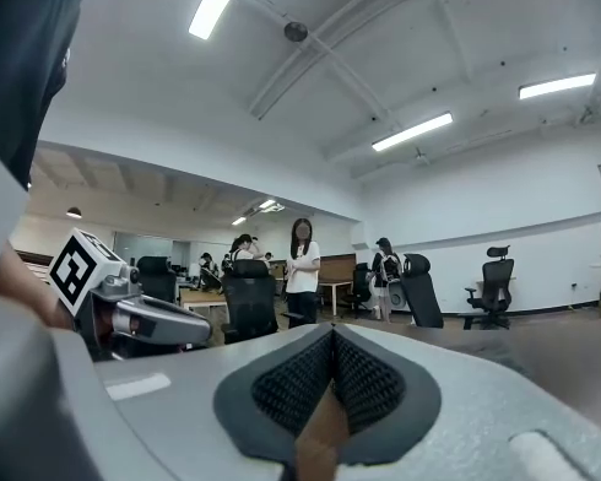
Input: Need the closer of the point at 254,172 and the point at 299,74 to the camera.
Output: point at 299,74
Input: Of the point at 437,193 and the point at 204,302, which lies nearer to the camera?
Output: point at 204,302
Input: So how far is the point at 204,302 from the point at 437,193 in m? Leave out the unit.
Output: 3.91
